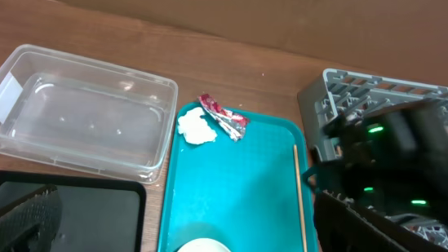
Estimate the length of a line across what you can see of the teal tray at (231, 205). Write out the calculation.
Real span ≈ 28.1 cm
Edges: (167, 179), (296, 185)
Span in pixels = √((296 - 167)² + (185 - 179)²) = 129 px
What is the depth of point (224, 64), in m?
0.709
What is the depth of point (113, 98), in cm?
58.8
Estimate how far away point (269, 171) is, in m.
0.579
